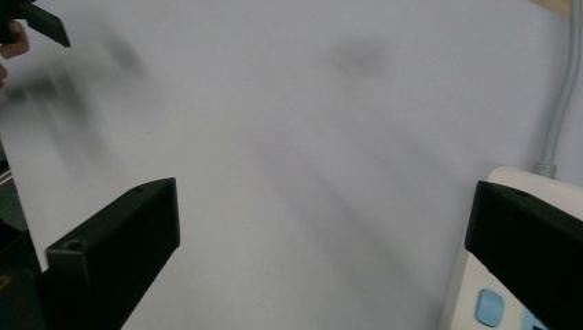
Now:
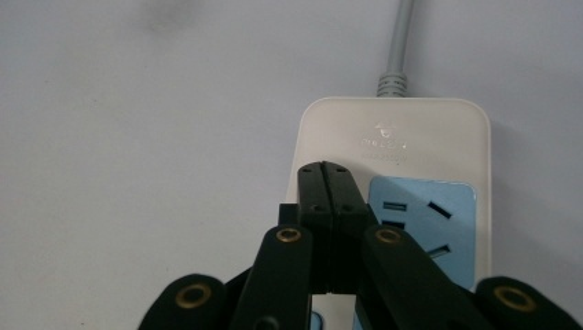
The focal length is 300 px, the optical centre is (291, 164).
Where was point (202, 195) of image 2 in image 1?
[385, 203]
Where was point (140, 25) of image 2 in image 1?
[333, 62]
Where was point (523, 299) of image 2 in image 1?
on the gripper
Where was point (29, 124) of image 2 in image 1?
[229, 109]
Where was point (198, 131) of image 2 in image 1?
[383, 157]
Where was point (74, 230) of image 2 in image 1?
[273, 200]
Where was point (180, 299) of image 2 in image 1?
on the gripper
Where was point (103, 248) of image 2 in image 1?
[299, 220]
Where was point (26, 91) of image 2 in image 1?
[225, 83]
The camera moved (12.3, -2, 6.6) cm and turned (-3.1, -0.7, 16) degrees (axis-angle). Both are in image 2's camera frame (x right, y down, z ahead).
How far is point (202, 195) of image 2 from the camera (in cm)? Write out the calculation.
Match in image 1: (385, 203)
Lens distortion: small
Corrected for the turn = (385, 203) rotated by (3.1, 0.7, -16) degrees = (394, 159)
Parallax in x = 394 - 202 = 192 px
Pixels from centre = 394 - 291 = 103 px
Depth = (focal length · move right - pixels from centre · move ahead) / parallax = (300 · 12.3 - 103 · 6.6) / 192 = (3690 - 679.8) / 192 = 3010.2 / 192 = 15.7 cm
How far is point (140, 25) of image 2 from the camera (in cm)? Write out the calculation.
Match in image 1: (333, 62)
Lens distortion: small
Corrected for the turn = (333, 62) rotated by (3.1, 0.7, -16) degrees = (305, 35)
Parallax in x = 305 - 140 = 165 px
Pixels from centre = 305 - 291 = 14 px
Depth = (focal length · move right - pixels from centre · move ahead) / parallax = (300 · 12.3 - 14 · 6.6) / 165 = (3690 - 92.4) / 165 = 3597.6 / 165 = 21.8 cm
